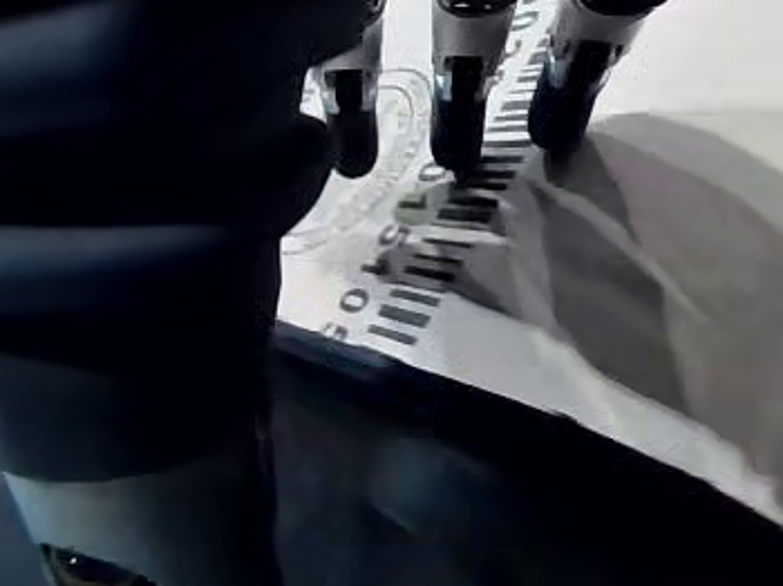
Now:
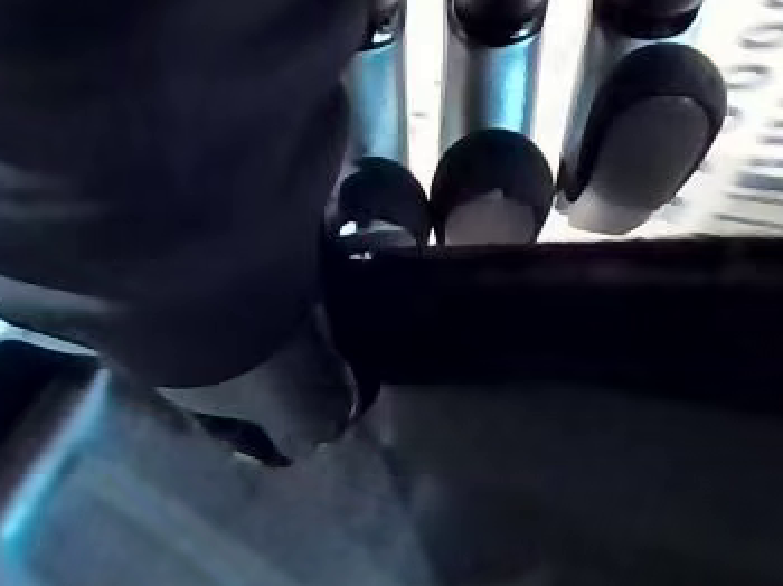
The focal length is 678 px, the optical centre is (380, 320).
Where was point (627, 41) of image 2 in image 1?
on the gripper
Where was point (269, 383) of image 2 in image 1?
on the gripper
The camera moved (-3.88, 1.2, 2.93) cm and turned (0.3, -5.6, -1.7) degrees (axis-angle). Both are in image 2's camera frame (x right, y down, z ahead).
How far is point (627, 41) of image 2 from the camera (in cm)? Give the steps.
Same point in image 1: it moves with the camera, so can't triangulate
Depth by eye ≈ 9.2 cm
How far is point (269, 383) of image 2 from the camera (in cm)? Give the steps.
Same point in image 1: it moves with the camera, so can't triangulate
Depth by eye ≈ 8.7 cm
